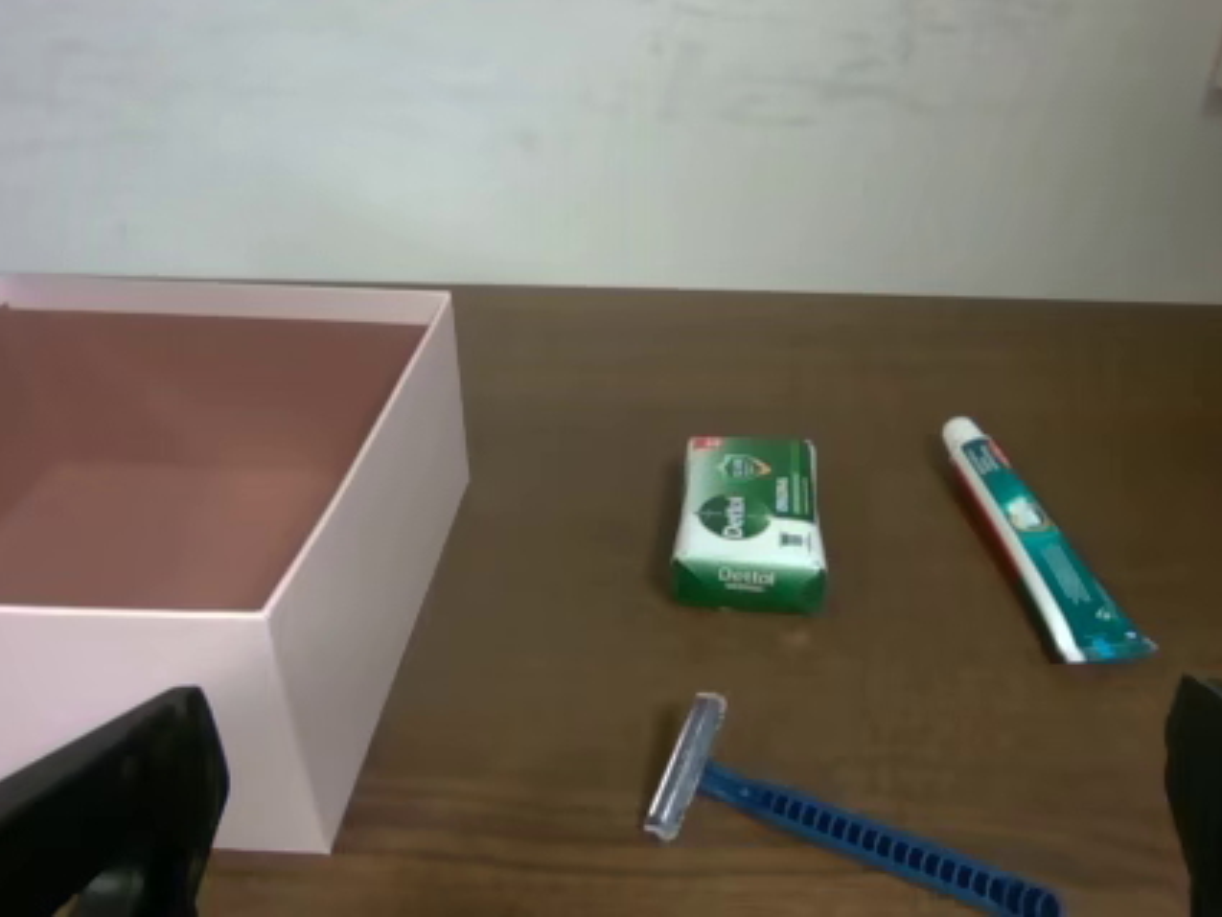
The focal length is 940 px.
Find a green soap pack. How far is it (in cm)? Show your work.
Pixel: (751, 547)
Edge pixels: (680, 524), (818, 524)
Apparent size = 818 - 680 = 138 px
Actual size ≈ 5.3 cm
Distance = focal length * actual size / apparent size = 940 * 5.3 / 138 = 36.1 cm
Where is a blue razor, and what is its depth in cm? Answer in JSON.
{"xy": [835, 829], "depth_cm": 27.0}
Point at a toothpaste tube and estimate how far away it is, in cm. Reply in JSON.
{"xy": [1085, 619], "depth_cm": 33.9}
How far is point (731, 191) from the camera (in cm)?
59.7
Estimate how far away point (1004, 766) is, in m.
0.296
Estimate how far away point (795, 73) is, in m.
0.559
